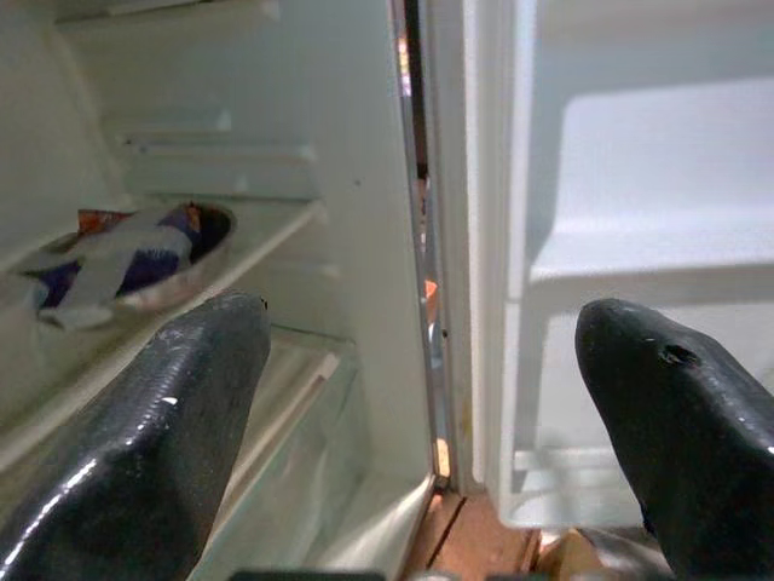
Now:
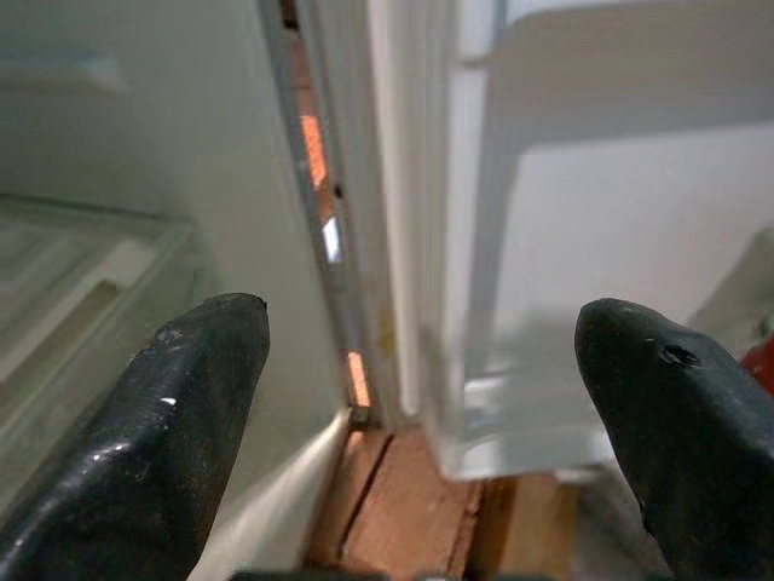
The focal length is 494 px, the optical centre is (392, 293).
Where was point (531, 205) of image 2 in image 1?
[555, 346]
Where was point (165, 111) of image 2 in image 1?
[358, 290]
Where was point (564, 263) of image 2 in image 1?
hidden
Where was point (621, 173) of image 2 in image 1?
hidden
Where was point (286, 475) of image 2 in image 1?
[390, 516]
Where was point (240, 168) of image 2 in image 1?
[392, 319]
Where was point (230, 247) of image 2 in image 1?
[376, 359]
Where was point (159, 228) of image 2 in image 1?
[339, 346]
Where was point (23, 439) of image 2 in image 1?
[280, 455]
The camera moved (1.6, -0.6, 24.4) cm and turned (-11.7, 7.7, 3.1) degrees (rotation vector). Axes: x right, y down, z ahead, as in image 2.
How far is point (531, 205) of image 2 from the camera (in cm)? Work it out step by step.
In image 1: (555, 346)
Lens distortion: small
Corrected for the turn = (555, 346) rotated by (11.7, -7.7, -3.1) degrees = (484, 238)
Disparity in x = 484 - 531 = -47 px
Pixels from centre = 484 - 392 = 92 px
Depth = (focal length · move right - pixels from centre · move ahead) / disparity = (494 · 1.6 - 92 · 24.4) / (-47) = (790.4 - 2244.8) / (-47) = -1454.4 / (-47) = 30.9 cm
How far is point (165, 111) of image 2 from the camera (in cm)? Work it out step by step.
In image 1: (358, 290)
Lens distortion: small
Corrected for the turn = (358, 290) rotated by (11.7, -7.7, -3.1) degrees = (286, 190)
Disparity in x = 286 - 165 = 121 px
Pixels from centre = 286 - 392 = -106 px
Depth = (focal length · move right - pixels from centre · move ahead) / disparity = (494 · 1.6 - (-106) · 24.4) / 121 = (790.4 - (-2586.4)) / 121 = 3376.8 / 121 = 27.9 cm
